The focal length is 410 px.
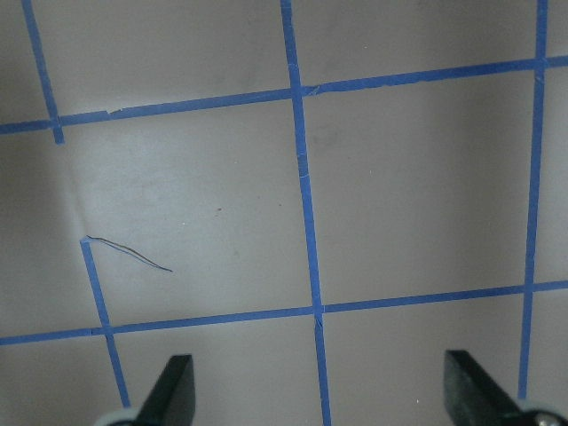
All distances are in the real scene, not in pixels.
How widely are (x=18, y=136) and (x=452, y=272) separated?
48.5 cm

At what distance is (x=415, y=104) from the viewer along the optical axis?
0.411m

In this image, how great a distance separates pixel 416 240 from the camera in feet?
1.478

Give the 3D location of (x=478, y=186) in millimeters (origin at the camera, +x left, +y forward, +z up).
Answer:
(-203, 434, 28)

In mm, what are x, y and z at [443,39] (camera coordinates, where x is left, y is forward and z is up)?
(-151, 395, 166)

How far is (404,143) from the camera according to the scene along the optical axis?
0.422 meters

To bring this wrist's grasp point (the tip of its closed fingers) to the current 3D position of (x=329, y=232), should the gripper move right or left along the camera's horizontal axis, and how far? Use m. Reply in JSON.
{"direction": "right", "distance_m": 0.036}

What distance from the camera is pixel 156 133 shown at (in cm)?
42.2

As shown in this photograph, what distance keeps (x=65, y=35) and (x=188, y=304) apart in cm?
30.5

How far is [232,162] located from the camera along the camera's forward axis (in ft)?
1.407

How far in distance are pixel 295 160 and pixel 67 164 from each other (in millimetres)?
239

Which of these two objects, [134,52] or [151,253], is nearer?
[134,52]

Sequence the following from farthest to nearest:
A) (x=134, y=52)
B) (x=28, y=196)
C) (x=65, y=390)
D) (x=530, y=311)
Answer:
(x=65, y=390) → (x=530, y=311) → (x=28, y=196) → (x=134, y=52)

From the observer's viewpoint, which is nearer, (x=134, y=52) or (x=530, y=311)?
(x=134, y=52)

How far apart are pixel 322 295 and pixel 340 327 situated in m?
0.046

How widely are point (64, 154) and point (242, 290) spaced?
0.238 meters

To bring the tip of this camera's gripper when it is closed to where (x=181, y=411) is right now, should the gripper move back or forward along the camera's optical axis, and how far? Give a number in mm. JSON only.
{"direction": "back", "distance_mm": 33}

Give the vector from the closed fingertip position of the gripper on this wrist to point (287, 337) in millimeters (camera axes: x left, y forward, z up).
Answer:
(9, 324, -89)

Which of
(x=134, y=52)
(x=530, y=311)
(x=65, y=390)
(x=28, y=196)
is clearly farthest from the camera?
(x=65, y=390)

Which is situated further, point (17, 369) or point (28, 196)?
point (17, 369)

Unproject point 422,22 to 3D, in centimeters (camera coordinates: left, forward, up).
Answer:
(-12.9, 39.1, 18.1)

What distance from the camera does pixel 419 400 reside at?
1.663ft

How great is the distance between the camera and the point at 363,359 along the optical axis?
0.492m

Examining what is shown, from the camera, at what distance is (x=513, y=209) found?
44.0cm

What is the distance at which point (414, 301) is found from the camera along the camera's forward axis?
1.544ft

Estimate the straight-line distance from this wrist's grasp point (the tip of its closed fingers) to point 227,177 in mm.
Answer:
298

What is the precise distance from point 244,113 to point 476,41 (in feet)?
0.768
